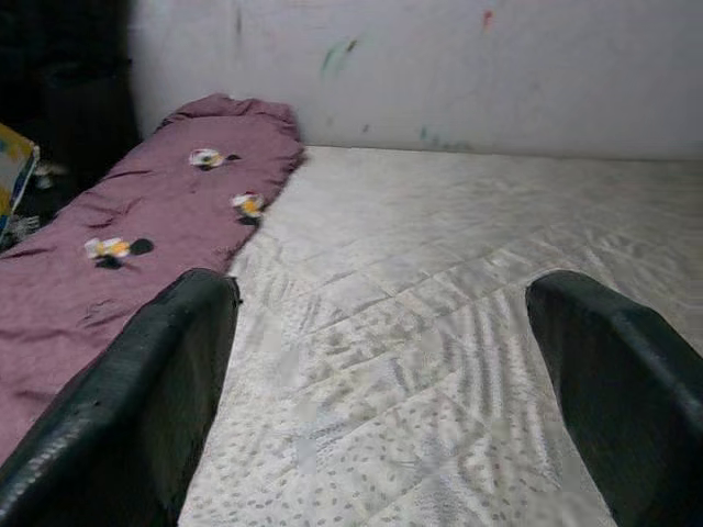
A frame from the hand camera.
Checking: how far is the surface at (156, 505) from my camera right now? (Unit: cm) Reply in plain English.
The camera sees the surface at (156, 505) at a depth of 6.5 centimeters.
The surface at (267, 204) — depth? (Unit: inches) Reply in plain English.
The depth of the surface at (267, 204) is 43.2 inches.
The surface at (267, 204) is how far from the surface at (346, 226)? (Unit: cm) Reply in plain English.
The segment joining the surface at (346, 226) and the surface at (267, 204) has a length of 22.0 centimeters.
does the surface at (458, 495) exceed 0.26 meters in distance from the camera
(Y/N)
Y.
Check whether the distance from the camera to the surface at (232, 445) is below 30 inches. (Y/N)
Y.
